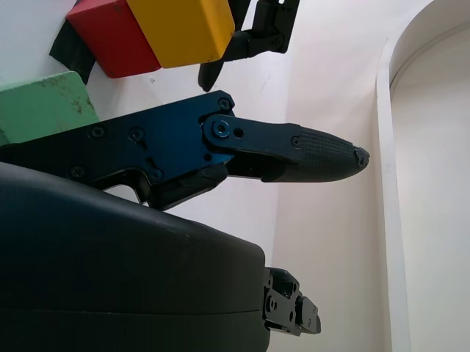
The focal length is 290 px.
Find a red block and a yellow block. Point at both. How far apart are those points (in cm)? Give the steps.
Red block: at (105, 23), depth ≈ 17.9 cm
Yellow block: at (188, 32), depth ≈ 17.8 cm
Difference in the image plane ≈ 5.3 cm
Depth difference = 17.9 - 17.8 = 0.1 cm
Total distance = √(difference in the image plane² + depth difference²) = √(5.3² + 0.1²) = 5.3 cm
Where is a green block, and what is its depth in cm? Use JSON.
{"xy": [49, 105], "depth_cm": 12.4}
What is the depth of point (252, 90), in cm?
51.6
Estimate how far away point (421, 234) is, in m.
0.634
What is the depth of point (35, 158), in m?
0.068
